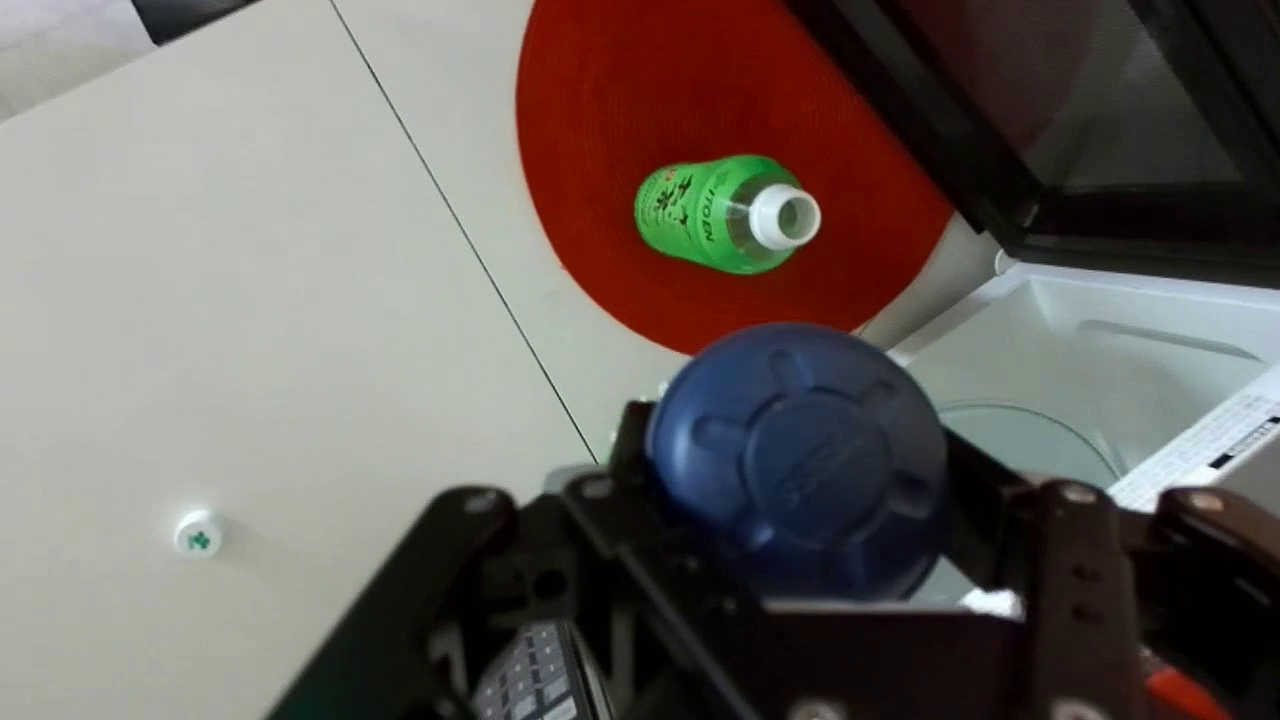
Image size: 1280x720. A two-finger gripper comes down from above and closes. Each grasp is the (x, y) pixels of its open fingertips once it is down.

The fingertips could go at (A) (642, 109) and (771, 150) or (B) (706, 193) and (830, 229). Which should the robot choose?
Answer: B

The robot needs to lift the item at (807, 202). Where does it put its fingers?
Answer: [[756, 282], [762, 148]]

